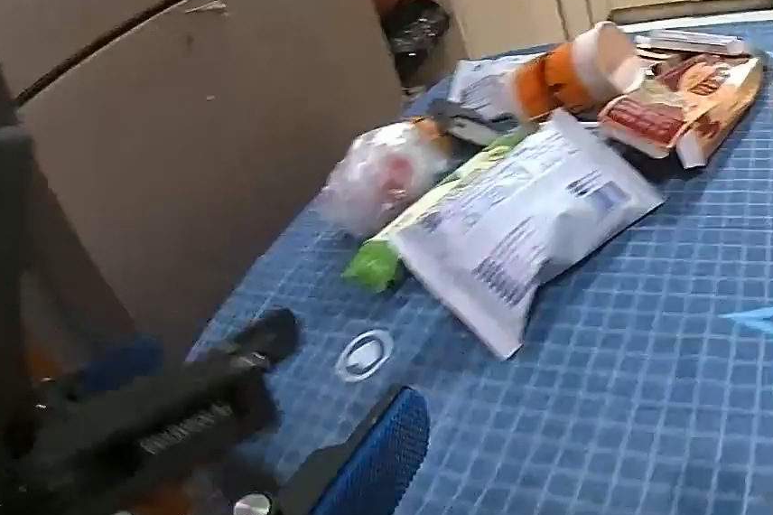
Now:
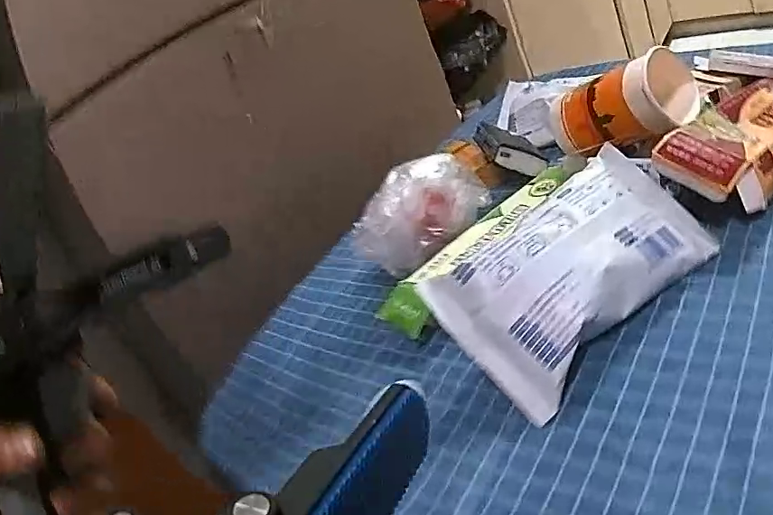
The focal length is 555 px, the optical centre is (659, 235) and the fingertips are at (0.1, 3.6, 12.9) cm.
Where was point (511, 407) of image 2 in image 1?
[477, 343]
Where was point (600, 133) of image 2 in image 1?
[551, 101]
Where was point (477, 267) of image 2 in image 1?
[444, 216]
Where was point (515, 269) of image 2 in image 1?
[479, 217]
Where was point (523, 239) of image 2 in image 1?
[485, 191]
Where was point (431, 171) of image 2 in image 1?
[393, 138]
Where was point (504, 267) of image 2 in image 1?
[469, 215]
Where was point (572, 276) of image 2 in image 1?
[530, 223]
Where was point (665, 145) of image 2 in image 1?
[611, 110]
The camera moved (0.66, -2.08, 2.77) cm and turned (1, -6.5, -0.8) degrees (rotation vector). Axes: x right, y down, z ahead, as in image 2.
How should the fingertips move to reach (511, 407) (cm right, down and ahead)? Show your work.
Match in image 1: (477, 343)
Lens distortion: small
With the camera's turn undone = (477, 343) rotated by (-1, 6.5, 0.8) degrees = (543, 348)
Parallax in y = 348 - 407 = -59 px
Pixels from centre = 348 - 235 = 113 px
Depth = (focal length × move down - pixels from centre × move ahead) / parallax = (555 × (-2.08) - 113 × 2.77) / (-59) = (-1154.4 - 313.01) / (-59) = -1467.41 / (-59) = 24.9 cm
Right of the camera ≈ -7.1 cm
Down from the camera ≈ 8.2 cm
From the fingertips = (right, down, depth) - fingertips = (-7.1, 8.2, 24.9) - (0.1, 3.6, 12.9) = (-7.2, 4.6, 12.0) cm
Between the fingers? no
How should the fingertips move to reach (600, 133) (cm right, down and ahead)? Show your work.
Match in image 1: (551, 101)
Lens distortion: too large to triangulate
Depth ≈ 34.4 cm
Right of the camera = (x - centre x) × depth / focal length = (600 - 659) × 34.4 / 555 = -3.7 cm
Down from the camera = (y - centre y) × depth / focal length = (133 - 235) × 34.4 / 555 = -6.3 cm
From the fingertips = (right, down, depth) - fingertips = (-3.7, -6.3, 34.4) - (0.1, 3.6, 12.9) = (-3.8, -9.9, 21.5) cm
Between the fingers? no
